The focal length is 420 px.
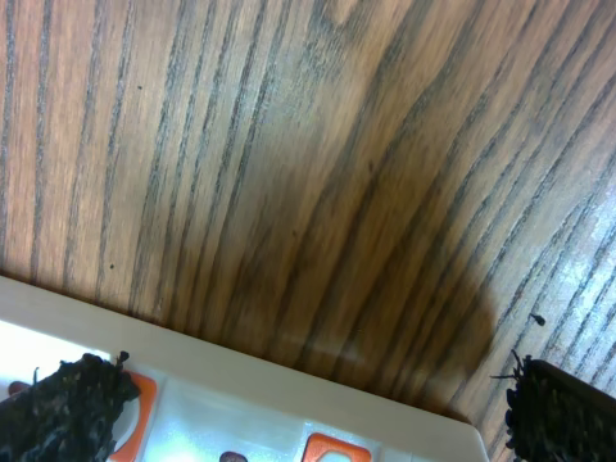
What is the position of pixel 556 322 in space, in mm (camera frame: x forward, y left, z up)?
(101, -61, -23)

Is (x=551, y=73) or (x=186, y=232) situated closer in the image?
(x=551, y=73)

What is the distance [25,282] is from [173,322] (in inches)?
1.79

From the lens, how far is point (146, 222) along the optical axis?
109 mm

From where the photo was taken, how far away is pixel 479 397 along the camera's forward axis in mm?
110

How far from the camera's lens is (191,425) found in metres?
0.099

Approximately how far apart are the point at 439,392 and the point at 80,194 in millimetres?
109

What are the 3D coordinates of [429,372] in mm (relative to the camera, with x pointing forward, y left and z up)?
(110, -32, -38)

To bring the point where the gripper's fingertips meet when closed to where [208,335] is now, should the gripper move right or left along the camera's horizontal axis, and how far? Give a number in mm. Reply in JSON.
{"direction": "left", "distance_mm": 30}

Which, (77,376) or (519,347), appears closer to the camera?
(77,376)

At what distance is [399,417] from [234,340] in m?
0.048

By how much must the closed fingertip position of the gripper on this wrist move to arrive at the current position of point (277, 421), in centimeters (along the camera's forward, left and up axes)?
(0.3, 1.0, -1.0)

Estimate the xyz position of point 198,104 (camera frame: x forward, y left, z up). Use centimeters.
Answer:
(9.9, 2.6, 3.0)

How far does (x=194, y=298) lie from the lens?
114mm

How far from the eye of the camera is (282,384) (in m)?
0.106

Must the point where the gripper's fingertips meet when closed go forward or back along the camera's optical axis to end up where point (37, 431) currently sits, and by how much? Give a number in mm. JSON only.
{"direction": "back", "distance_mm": 24}

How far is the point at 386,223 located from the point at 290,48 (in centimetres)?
4.6

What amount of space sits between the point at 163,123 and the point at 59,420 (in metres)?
0.066

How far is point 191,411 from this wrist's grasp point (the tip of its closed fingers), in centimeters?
3.1

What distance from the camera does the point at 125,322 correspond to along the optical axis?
0.373 feet

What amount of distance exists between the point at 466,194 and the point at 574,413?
48 mm

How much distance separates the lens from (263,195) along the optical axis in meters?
0.102

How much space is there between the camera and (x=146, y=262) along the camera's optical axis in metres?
0.113

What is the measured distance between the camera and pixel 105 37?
0.098 m
